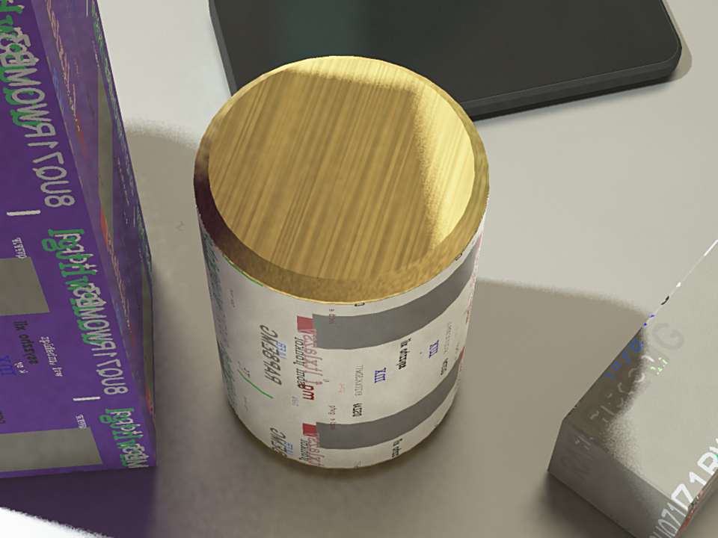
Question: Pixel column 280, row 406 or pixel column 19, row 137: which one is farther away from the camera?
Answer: pixel column 280, row 406

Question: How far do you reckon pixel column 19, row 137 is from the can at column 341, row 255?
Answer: approximately 8.9cm

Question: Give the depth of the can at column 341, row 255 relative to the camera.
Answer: approximately 36.0cm

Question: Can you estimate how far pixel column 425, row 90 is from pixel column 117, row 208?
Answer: approximately 8.5cm

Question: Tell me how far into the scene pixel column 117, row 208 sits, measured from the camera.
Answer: approximately 38.9cm

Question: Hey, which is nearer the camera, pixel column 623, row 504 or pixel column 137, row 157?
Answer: pixel column 623, row 504

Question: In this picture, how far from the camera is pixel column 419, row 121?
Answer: approximately 38.0cm

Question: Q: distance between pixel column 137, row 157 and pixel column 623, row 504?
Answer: approximately 19.8cm

